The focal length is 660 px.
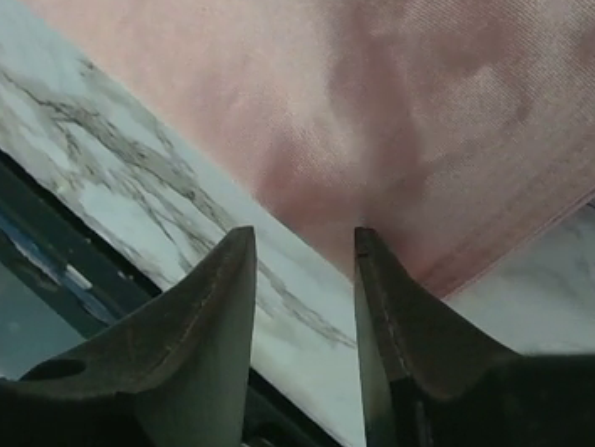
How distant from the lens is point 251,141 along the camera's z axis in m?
0.16

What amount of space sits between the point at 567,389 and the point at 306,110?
114 mm

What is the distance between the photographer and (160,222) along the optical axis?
238 millimetres

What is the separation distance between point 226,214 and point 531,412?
0.18 metres

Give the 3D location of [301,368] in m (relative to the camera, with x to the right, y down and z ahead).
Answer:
(0.002, 0.053, 0.253)

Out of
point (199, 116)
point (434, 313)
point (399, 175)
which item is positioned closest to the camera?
point (434, 313)

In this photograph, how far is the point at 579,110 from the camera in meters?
0.10

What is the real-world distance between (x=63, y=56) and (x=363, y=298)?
138mm

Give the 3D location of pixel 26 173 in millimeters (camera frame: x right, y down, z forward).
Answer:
(-120, -22, 296)

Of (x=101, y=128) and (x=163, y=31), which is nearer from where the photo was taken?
(x=163, y=31)

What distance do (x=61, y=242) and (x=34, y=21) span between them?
15.5cm

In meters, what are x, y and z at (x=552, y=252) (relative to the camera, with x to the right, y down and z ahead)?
(0.052, 0.006, 0.134)

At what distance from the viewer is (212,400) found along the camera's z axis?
0.310 feet

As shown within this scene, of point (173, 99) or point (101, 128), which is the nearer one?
point (173, 99)

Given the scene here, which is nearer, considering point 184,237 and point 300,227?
point 300,227

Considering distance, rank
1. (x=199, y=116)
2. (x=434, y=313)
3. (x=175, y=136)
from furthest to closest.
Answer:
(x=175, y=136) > (x=199, y=116) > (x=434, y=313)

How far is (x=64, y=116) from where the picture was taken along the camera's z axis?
0.746 ft

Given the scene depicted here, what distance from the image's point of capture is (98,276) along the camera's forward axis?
0.33 m

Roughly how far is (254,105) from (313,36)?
2.9 centimetres

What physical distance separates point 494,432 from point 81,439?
0.03 metres

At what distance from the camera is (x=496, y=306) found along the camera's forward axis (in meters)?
0.16

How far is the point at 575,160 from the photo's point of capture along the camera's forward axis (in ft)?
0.36

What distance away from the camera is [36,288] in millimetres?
393
